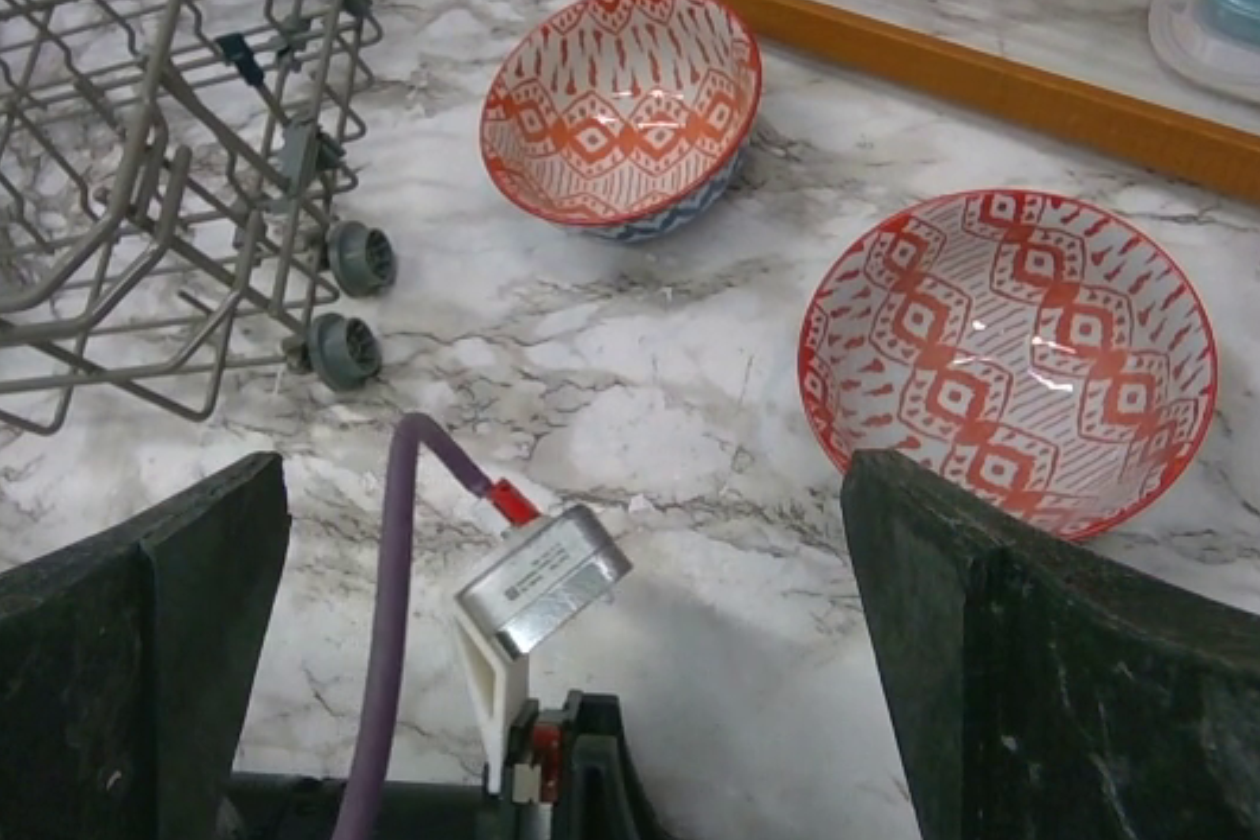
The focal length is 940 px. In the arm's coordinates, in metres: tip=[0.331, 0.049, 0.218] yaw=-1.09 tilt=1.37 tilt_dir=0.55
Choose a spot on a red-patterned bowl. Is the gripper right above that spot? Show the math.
Red-patterned bowl: at (1002, 335)
Going straight down, the gripper lands at: (770, 660)
Gap right in the image ≈ 0.095 m
Gap up in the image ≈ 0.103 m
Image right, in the arm's axes = (cos(yaw), sin(yaw)) = (cos(-1.09), sin(-1.09)) = (0.462, -0.887)
Image up, in the arm's axes = (-sin(yaw), cos(yaw)) = (0.887, 0.462)
Move = gap right * image right + gap up * image up = 0.095 * (0.462, -0.887) + 0.103 * (0.887, 0.462) = (0.135, -0.037) m
Goal = tip + move = (0.331, 0.049) + (0.135, -0.037) = (0.466, 0.012) m
Length of the move = sqrt(0.135^2 + (-0.037)^2) = 0.140 m
Lined up (within 0.02 m)? 0.140 >= 0.02, so no
